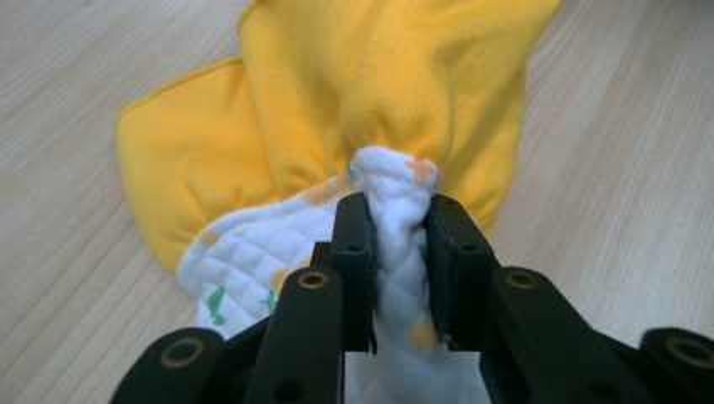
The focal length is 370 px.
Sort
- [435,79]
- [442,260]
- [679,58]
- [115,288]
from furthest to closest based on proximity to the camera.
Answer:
[679,58] → [115,288] → [435,79] → [442,260]

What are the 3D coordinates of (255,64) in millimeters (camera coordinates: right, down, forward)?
(-45, -60, 160)

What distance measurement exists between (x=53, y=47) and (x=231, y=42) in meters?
0.097

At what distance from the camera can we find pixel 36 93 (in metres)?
0.189

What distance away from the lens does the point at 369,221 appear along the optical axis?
9.4 centimetres

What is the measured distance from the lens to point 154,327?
0.511 ft

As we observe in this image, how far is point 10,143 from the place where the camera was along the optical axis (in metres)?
0.180

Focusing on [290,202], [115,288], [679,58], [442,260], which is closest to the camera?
[442,260]

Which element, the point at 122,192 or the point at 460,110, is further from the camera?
the point at 122,192

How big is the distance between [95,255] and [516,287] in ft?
0.583

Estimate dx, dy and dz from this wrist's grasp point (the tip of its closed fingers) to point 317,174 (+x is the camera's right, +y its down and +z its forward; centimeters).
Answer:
(-2.5, -1.8, 2.8)

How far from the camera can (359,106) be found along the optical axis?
0.313ft

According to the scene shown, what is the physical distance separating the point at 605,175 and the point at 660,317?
0.066 metres

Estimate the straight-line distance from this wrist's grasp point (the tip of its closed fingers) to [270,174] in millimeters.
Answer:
69

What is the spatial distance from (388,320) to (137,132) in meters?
0.154

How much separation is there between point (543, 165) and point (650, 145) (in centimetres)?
5.6

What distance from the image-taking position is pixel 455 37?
117 millimetres

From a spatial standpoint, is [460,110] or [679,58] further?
[679,58]

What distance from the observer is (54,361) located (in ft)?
0.497

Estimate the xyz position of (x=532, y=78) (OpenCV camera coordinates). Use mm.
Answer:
(94, -66, 194)

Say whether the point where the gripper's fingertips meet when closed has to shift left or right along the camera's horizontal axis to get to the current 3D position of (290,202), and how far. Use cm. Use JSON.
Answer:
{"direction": "left", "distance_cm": 3.5}

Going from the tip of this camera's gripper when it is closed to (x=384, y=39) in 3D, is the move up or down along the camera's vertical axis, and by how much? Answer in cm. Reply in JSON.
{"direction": "up", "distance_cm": 5.9}

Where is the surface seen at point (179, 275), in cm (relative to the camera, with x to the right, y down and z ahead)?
(-7.3, 3.0, 14.9)

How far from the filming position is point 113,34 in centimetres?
20.0

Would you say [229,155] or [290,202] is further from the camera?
[229,155]

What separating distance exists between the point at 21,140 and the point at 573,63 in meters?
0.289

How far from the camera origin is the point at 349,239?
8.0 centimetres
